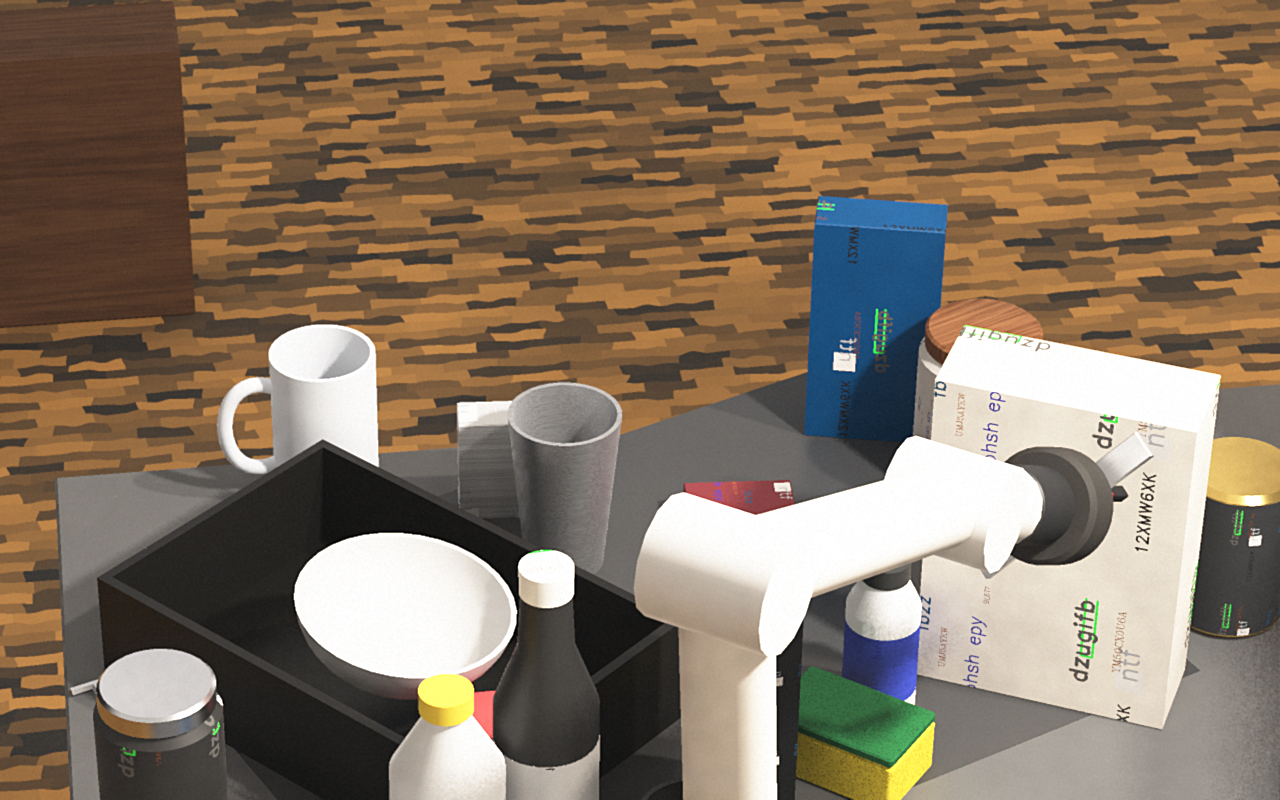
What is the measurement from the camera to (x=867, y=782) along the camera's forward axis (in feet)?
7.179

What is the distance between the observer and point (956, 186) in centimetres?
424.4

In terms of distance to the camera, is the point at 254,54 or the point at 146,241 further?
the point at 254,54

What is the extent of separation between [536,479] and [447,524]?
0.063 m

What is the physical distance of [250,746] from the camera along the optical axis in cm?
222.3

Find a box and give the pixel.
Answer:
(870, 314)

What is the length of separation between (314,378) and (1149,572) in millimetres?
590

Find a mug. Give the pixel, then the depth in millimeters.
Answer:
(311, 397), 2385 millimeters

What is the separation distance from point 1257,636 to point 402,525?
550 millimetres

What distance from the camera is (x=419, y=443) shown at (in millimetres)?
3786

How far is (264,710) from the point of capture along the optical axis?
219.7 cm

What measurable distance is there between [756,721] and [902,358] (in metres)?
0.871

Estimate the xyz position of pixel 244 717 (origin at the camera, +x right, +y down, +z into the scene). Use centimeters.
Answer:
(-23.8, 19.1, 221.4)

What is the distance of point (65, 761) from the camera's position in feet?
10.978

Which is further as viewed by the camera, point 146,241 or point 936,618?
point 146,241

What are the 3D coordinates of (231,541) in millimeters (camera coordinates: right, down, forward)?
(-259, 90, 2336)

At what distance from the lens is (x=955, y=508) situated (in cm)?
186.1

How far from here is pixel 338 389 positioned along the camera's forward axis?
7.823 ft

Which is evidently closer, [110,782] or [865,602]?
[110,782]
